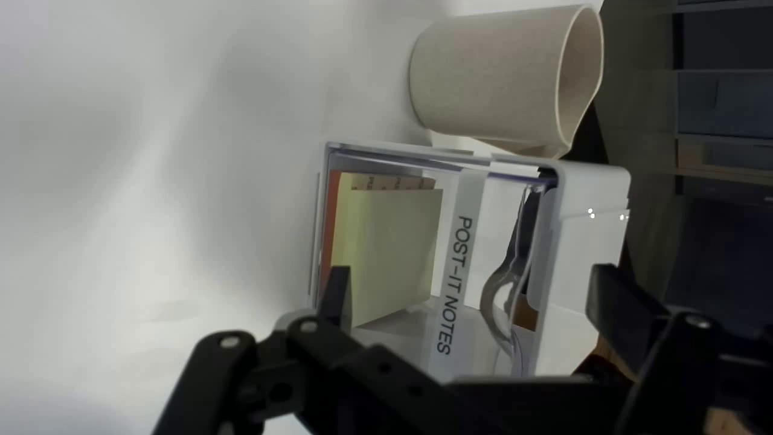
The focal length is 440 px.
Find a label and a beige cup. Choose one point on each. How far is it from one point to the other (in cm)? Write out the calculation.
Label: at (449, 355), depth ≈ 19.8 cm
Beige cup: at (508, 65), depth ≈ 24.7 cm
Gap in the image plane ≈ 15.2 cm
Depth gap = 24.7 - 19.8 = 4.9 cm
Distance = √(gap in the image plane² + depth gap²) = √(15.2² + 4.9²) = 16.0 cm
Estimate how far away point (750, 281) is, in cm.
446.4
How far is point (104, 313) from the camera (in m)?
0.180
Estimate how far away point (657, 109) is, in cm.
428.9
